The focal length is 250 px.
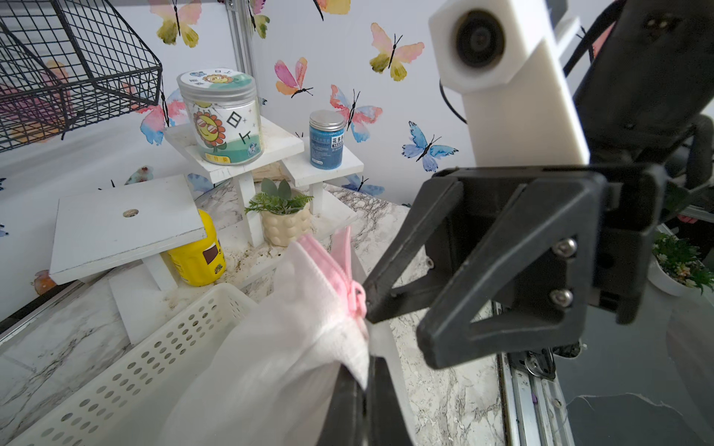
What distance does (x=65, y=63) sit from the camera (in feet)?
1.156

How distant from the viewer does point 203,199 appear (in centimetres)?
62.6

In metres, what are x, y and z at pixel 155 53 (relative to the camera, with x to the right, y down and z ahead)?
(-0.388, -0.309, 0.474)

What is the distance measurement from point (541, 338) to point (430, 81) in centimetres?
61.4

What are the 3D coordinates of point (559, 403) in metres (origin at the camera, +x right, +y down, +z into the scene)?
(0.310, 0.256, 0.388)

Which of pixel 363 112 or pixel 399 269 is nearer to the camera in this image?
pixel 399 269

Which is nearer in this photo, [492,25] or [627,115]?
[492,25]

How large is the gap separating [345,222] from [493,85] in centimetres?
53.6

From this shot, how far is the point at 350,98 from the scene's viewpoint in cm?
65.2

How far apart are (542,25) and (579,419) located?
52.9 cm

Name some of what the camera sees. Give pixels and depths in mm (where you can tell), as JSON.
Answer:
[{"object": "potted plant", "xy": [285, 220], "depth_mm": 484}, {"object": "bag", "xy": [277, 348]}]

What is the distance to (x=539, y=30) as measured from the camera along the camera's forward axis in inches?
3.24

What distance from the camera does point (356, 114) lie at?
0.671 meters

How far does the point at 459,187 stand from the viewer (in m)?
0.128

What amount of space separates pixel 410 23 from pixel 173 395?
74.1cm

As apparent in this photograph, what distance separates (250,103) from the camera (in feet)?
1.008

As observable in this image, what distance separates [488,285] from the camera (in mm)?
83

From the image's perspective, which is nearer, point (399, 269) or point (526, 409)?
point (399, 269)
